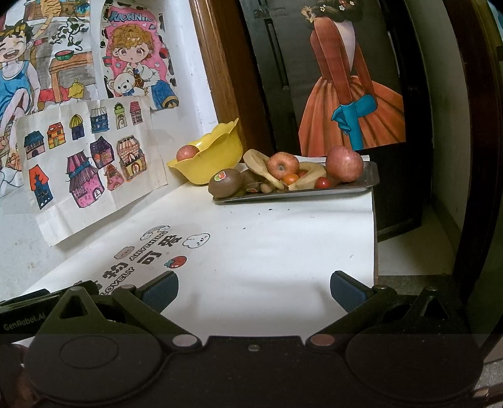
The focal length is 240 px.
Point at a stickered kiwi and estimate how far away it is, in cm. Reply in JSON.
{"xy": [225, 183], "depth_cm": 40.6}
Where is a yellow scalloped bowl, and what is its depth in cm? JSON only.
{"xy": [211, 159], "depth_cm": 52.8}
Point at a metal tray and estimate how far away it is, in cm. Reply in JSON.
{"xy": [362, 187], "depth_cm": 32.1}
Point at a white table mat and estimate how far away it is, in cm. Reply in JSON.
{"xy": [283, 235], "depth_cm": 29.0}
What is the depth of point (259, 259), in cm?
25.9
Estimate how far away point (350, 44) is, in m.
0.76
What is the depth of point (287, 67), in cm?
79.2
